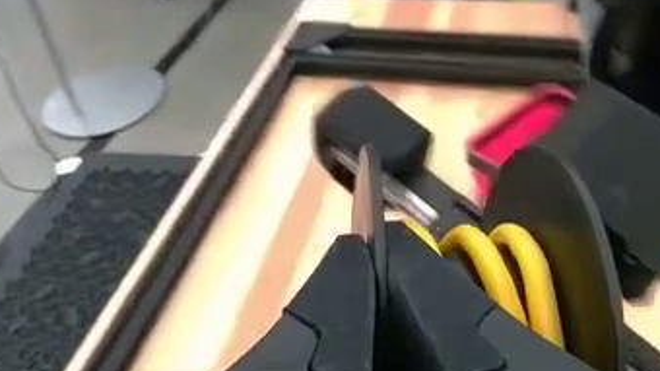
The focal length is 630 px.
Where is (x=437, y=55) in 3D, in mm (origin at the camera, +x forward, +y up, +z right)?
(625, 131, 108)

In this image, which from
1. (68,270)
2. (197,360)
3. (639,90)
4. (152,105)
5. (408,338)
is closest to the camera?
(408,338)

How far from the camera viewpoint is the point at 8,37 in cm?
244.9

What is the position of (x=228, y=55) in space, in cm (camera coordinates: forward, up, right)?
(216.6, 45.5, -35.6)

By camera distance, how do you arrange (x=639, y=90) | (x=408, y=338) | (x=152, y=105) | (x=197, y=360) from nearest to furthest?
(x=408, y=338)
(x=639, y=90)
(x=197, y=360)
(x=152, y=105)

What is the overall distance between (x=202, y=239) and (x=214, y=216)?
0.025 meters

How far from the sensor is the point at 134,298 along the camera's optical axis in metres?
0.439

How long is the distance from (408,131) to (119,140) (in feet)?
5.791

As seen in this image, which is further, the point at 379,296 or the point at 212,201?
the point at 212,201

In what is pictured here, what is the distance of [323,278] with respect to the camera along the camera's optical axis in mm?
83

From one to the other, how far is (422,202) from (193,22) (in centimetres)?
231.4

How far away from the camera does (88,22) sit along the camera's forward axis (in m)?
2.471

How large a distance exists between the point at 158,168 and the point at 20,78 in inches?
64.68

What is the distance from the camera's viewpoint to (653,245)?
174mm

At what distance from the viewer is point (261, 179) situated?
54.0 centimetres

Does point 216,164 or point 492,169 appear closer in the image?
point 492,169

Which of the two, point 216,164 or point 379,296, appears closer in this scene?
point 379,296

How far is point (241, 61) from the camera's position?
2135 millimetres

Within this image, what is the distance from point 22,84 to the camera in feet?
7.108

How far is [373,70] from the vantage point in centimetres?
62.5

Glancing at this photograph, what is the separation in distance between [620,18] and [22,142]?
6.549ft

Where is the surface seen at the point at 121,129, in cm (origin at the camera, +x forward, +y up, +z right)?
(187.0, 17.1, -62.8)

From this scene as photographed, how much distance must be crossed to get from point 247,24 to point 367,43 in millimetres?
1774
